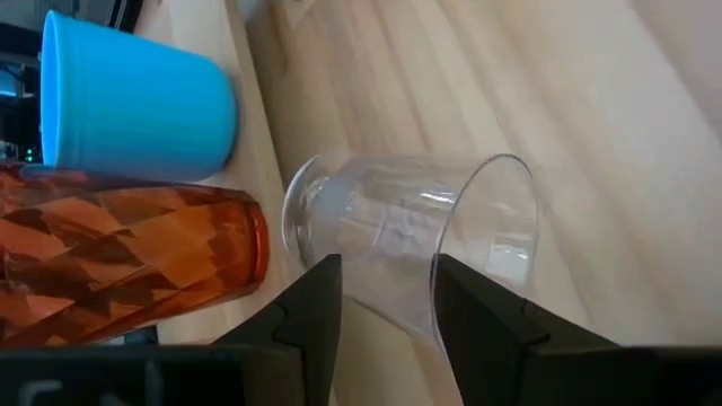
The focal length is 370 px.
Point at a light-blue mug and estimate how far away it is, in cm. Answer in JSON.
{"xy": [139, 112], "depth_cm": 18.8}
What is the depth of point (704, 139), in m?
0.12
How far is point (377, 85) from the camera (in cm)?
21.4
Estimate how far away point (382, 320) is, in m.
0.21
